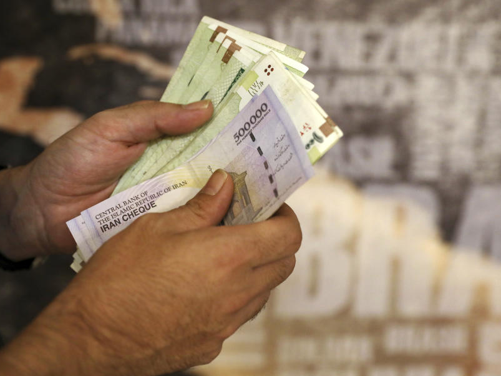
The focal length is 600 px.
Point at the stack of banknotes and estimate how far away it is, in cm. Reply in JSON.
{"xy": [231, 140], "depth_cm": 35.7}
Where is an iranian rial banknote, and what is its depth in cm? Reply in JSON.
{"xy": [234, 152], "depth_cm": 35.4}
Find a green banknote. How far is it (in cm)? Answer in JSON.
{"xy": [206, 82], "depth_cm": 39.8}
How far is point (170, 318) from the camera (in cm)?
29.3
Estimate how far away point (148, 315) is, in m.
0.29
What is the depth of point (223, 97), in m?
0.39
